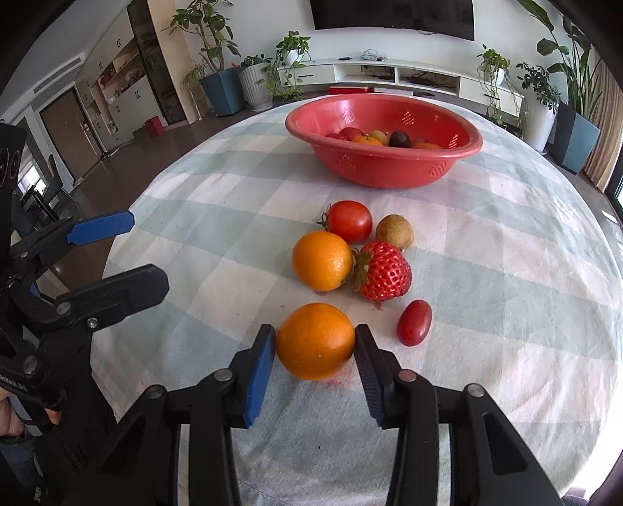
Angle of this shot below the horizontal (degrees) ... 50
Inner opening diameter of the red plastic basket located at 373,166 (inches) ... 7
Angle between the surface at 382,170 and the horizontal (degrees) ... 64
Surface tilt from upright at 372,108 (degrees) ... 25
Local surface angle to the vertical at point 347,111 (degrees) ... 23
